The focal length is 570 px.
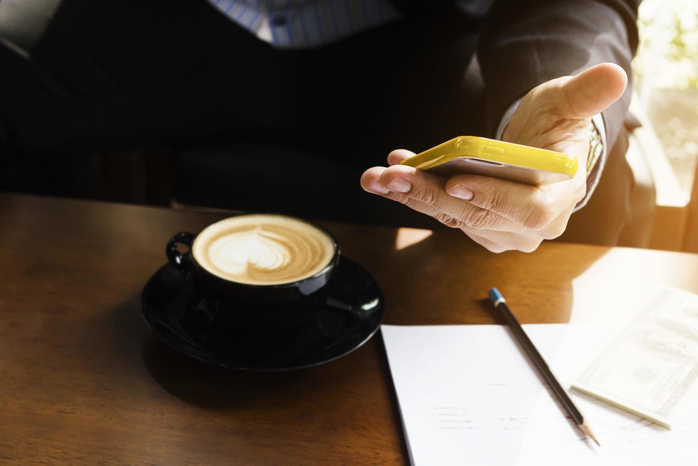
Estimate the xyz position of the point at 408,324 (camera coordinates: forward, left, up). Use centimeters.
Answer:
(53, -6, -9)

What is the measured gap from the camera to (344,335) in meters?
0.48

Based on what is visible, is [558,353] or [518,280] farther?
[518,280]

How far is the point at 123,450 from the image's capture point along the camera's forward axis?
379 millimetres

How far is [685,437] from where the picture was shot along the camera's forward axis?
41cm

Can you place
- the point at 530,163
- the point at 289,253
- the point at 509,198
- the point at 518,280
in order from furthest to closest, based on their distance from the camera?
the point at 518,280 > the point at 289,253 > the point at 509,198 > the point at 530,163

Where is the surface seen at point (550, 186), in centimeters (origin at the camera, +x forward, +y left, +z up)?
(45, -16, 4)

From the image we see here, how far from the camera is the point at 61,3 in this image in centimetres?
102

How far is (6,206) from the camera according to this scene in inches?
27.7

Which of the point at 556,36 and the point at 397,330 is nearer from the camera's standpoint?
the point at 397,330

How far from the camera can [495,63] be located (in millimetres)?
755

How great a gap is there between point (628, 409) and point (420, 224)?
2.20 feet

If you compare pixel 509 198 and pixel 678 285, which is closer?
pixel 509 198

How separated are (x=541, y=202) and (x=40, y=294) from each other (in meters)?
0.46

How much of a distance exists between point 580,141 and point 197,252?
36 centimetres

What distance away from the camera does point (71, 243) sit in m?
0.64

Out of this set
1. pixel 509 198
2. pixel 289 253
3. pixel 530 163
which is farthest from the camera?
pixel 289 253

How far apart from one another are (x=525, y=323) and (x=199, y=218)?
40cm

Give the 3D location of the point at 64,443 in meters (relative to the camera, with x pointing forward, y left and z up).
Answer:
(0.38, 0.19, -0.14)

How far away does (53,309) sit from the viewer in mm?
522

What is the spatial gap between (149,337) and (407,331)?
228 mm

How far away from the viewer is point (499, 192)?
1.38 ft

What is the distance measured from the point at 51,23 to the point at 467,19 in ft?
2.47
